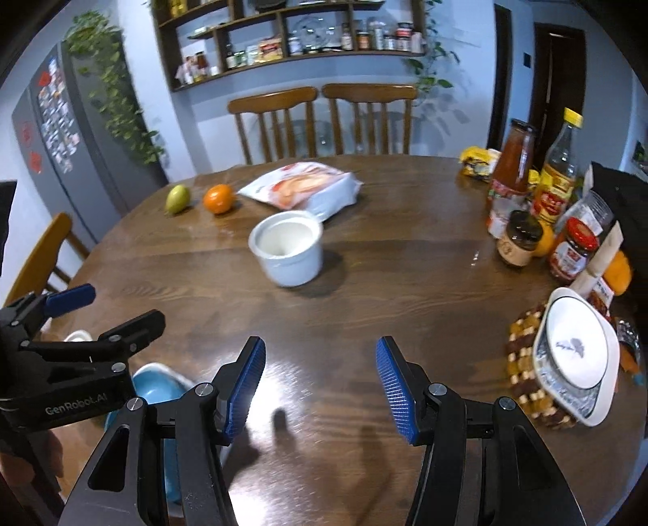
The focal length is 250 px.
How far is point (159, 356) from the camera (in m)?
0.26
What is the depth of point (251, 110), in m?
0.95
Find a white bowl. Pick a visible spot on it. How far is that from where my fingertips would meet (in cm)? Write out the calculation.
Where the fingertips would meet: pixel (323, 346), depth ≈ 12.9 cm
White bowl: pixel (286, 242), depth ≈ 31.7 cm
Ahead = object depth − fingertip depth = 31.7 − 12.9 = 18.8 cm
Right of the fingertips ≈ -4.6 cm
Down from the fingertips ≈ -8.2 cm
Distance = √(ahead² + right² + down²) = √(18.8² + (-4.6)² + (-8.2)²) = 21.0 cm
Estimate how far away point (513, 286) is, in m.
0.27
